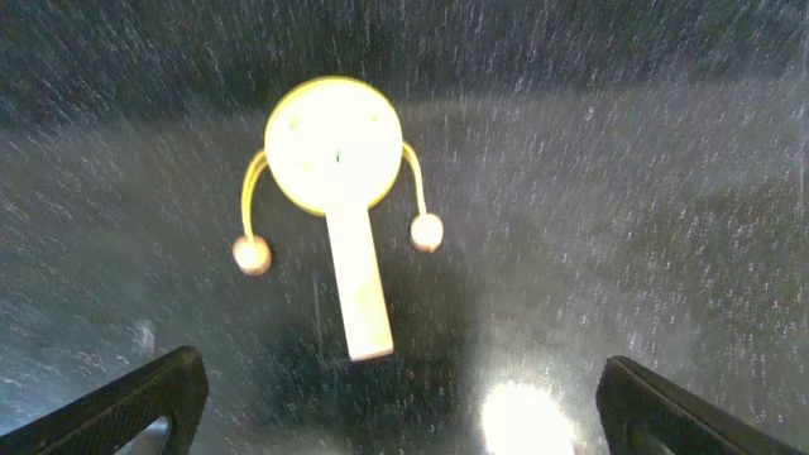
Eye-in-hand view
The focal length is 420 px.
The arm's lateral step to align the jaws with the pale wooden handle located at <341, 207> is 0.9 in left.
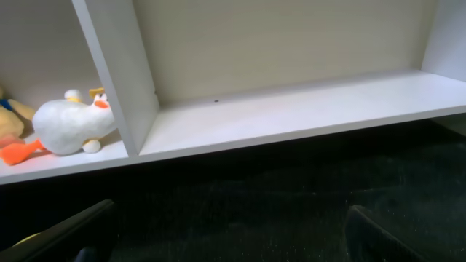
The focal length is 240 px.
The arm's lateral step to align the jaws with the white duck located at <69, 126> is 8.6 in left.
